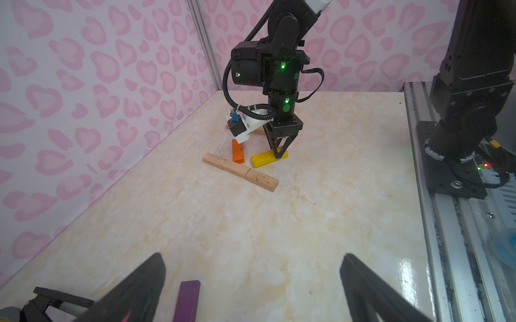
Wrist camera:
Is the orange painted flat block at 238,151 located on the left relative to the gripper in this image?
yes
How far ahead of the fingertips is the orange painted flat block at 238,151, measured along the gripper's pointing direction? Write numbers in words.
thirty-nine centimetres
